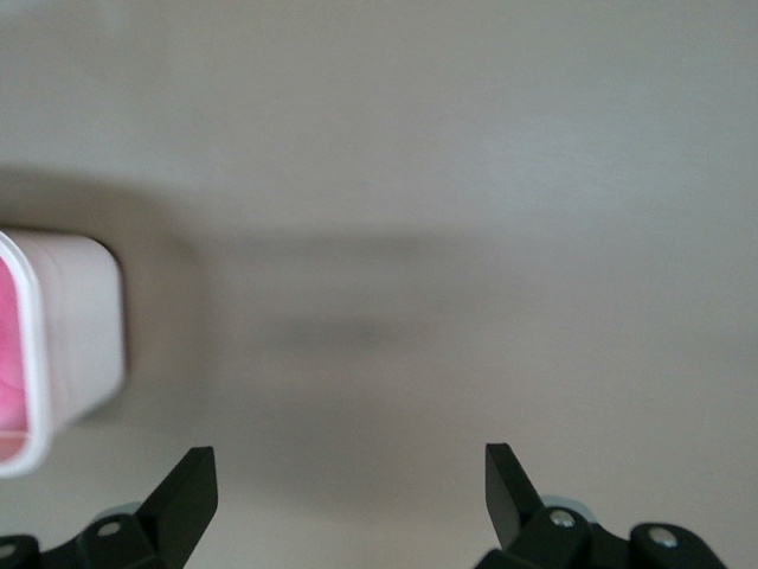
(1) gripper has to go left to reach the lid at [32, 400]? Reply YES or NO.
Solution: YES
(2) Depth reading at the lid? Reply in plain English.
Solution: The estimated depth of the lid from the camera is 15.7 inches.
